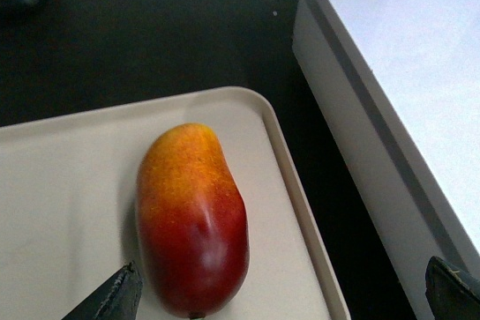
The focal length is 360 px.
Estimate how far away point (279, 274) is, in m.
0.22
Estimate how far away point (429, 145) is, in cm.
16.1
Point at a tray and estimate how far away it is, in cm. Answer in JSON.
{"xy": [39, 211], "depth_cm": 24.0}
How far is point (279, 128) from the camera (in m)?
0.26
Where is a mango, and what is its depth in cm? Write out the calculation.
Position in the image: (191, 221)
Edge pixels: (140, 235), (244, 207)
Span in the image = sqrt((244 - 140)^2 + (235 - 207)^2) = 108 px
True span ≈ 5.7 cm
Depth = focal length * true span / span in the image = 360 * 5.7 / 108 = 19.0 cm
